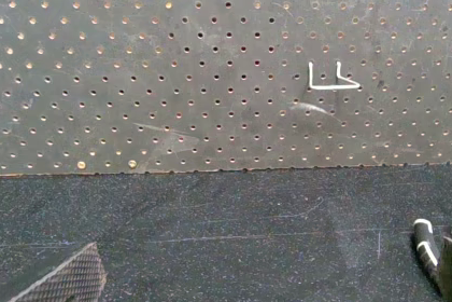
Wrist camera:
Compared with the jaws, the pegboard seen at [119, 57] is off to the left.
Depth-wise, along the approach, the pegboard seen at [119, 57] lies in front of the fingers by 236mm.
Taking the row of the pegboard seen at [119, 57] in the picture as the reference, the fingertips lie below it.
